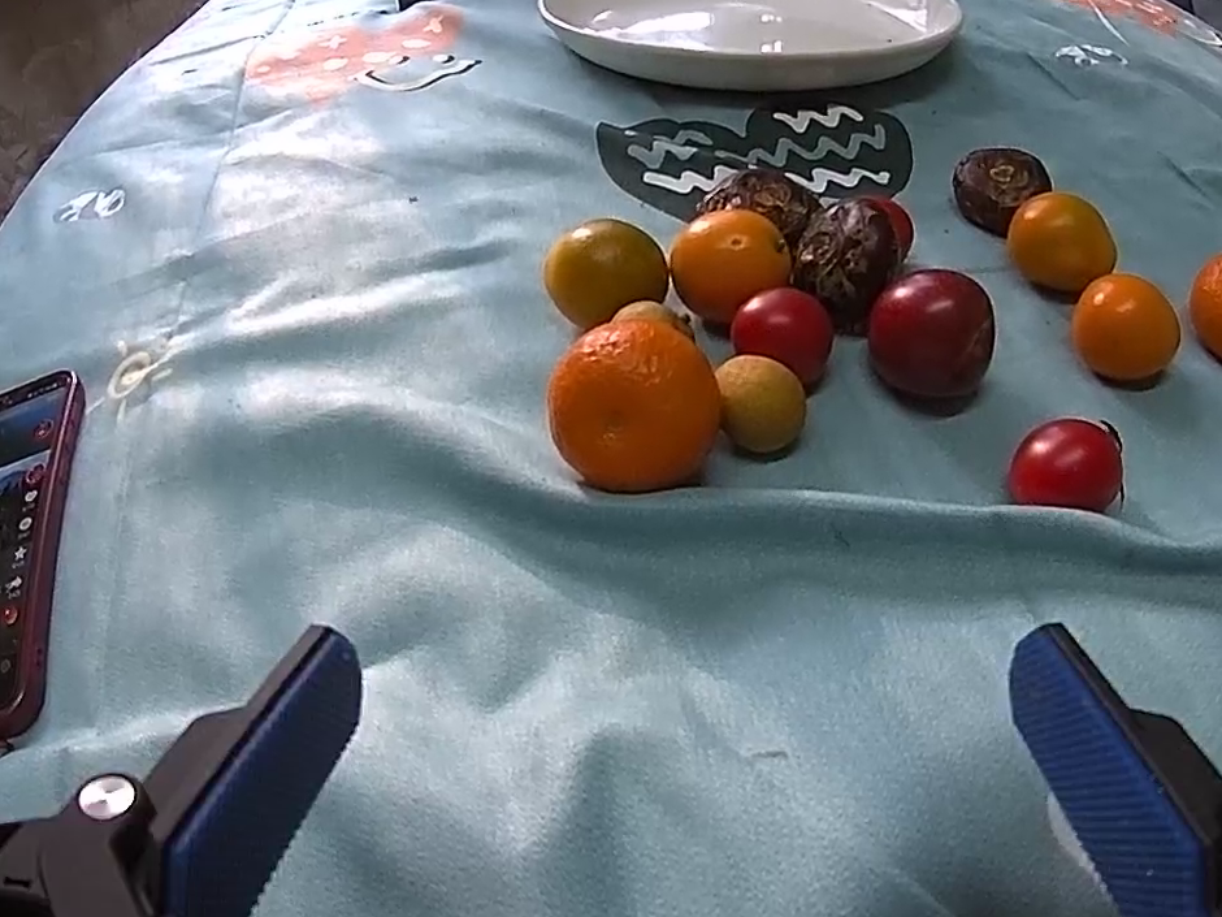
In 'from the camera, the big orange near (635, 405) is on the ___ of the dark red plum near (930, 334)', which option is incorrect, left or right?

right

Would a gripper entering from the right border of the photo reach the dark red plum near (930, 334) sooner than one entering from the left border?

yes

